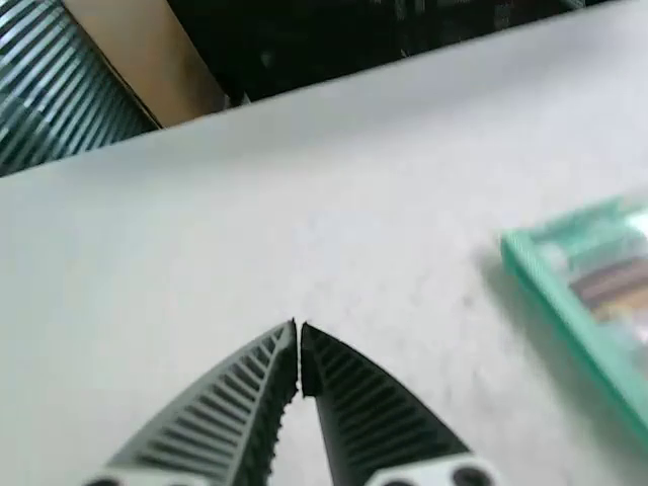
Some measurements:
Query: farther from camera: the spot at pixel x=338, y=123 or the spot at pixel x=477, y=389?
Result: the spot at pixel x=338, y=123
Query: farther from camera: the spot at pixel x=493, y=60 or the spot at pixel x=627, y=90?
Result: the spot at pixel x=493, y=60
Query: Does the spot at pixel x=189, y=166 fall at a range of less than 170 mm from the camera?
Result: no
